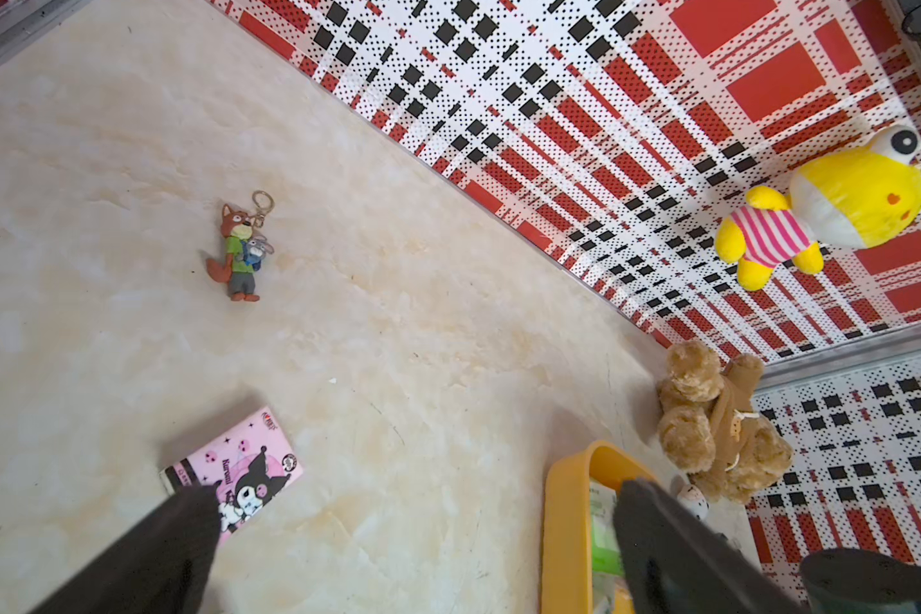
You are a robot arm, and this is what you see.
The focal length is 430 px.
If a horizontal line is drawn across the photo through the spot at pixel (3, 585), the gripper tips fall above it.
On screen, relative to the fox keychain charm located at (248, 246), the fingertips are lower.
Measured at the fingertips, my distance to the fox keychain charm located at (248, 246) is 0.310 meters.
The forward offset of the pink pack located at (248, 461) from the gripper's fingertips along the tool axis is 0.138 meters.
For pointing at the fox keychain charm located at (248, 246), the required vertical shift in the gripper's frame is down.
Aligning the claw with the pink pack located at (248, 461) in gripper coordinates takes 0.111 meters to the left and 0.154 meters down.
